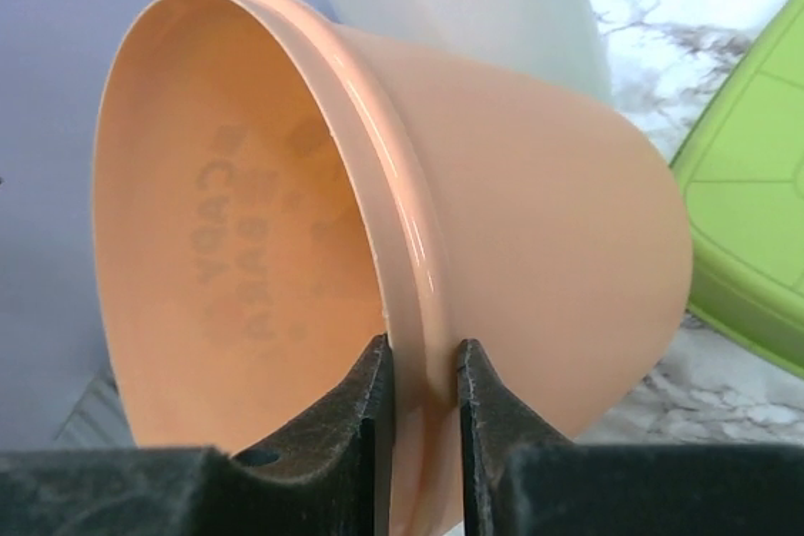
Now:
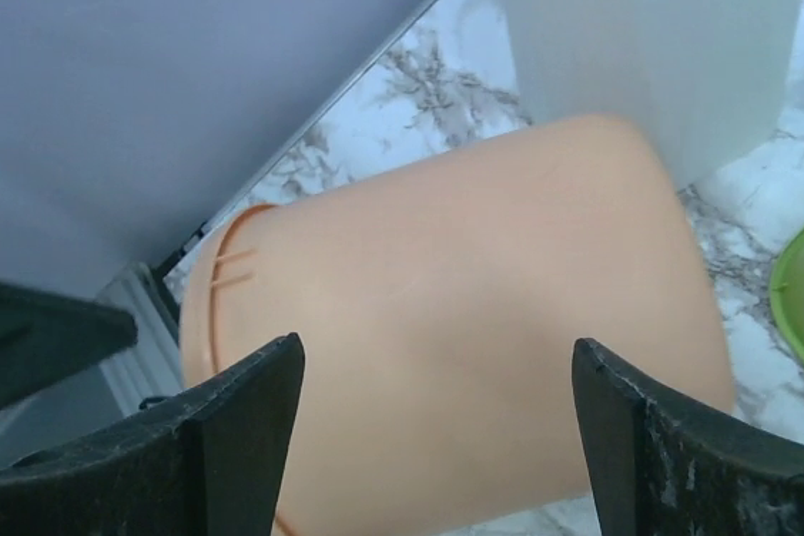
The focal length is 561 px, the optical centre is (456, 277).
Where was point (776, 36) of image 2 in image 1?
[577, 63]
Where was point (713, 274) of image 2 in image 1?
hidden
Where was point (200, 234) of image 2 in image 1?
hidden
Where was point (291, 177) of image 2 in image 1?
hidden
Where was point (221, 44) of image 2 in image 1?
hidden
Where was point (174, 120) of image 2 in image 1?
hidden
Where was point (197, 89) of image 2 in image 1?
hidden
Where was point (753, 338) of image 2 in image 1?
hidden
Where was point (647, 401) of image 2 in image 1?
on the gripper
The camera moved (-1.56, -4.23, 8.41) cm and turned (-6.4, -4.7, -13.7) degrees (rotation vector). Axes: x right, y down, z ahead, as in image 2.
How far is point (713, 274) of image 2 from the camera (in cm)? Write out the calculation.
In image 1: hidden, so can't triangulate
Depth ≈ 42.2 cm
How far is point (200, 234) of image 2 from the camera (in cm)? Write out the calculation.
In image 1: hidden, so can't triangulate
Depth ≈ 63.8 cm
